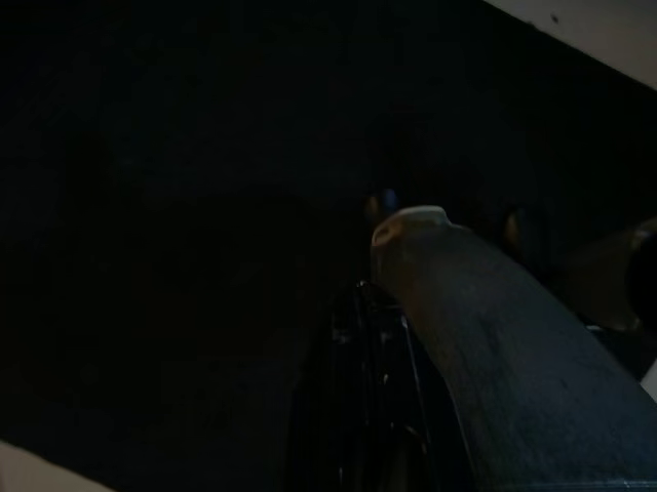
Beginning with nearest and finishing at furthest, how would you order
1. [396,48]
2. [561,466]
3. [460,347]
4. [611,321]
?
[561,466]
[460,347]
[611,321]
[396,48]

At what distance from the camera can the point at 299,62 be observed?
0.593 meters

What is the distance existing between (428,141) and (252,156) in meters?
0.264

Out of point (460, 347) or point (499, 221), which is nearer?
point (460, 347)

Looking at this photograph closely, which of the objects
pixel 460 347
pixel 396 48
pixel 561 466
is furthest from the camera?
pixel 396 48

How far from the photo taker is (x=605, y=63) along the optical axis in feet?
2.026

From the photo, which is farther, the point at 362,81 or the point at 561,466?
the point at 362,81

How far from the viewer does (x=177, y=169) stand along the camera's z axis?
618 mm

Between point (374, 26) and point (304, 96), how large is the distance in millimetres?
141

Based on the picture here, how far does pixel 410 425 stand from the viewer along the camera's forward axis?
0.070 metres

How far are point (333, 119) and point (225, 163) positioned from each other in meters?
0.174

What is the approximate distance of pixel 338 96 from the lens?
23.75 inches

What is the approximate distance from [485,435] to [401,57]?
597 millimetres

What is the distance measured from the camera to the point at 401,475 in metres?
0.066

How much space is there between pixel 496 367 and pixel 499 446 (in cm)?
2.3

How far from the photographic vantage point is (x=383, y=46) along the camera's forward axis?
59.1cm

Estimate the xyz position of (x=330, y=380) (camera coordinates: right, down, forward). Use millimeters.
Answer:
(0, 25, 77)

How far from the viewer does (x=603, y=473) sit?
3.46 inches

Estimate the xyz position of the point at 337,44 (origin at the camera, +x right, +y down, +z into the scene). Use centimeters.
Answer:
(1.1, -29.4, 58.9)

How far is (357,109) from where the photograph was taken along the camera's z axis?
606mm

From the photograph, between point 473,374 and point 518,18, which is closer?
point 473,374

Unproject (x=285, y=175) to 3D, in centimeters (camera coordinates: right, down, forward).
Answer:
(-6.5, -10.8, 61.6)

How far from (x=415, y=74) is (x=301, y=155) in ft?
0.671
